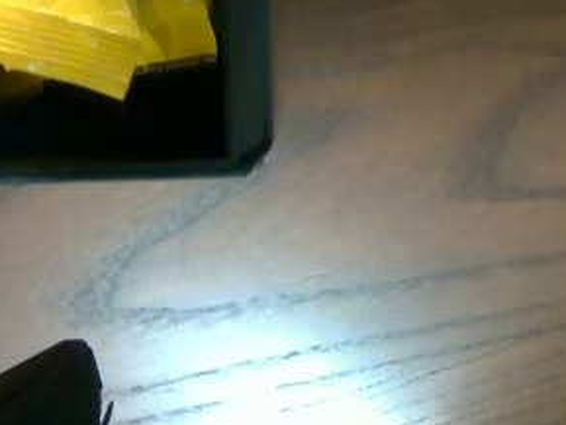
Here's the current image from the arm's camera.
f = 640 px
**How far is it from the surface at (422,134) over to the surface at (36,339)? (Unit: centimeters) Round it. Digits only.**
15

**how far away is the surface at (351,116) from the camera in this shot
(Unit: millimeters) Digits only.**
221

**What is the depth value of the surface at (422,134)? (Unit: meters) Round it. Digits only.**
0.22

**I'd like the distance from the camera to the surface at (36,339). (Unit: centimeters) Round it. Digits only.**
24

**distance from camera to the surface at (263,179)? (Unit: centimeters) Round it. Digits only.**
23

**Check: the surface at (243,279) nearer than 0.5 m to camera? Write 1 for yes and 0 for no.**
1

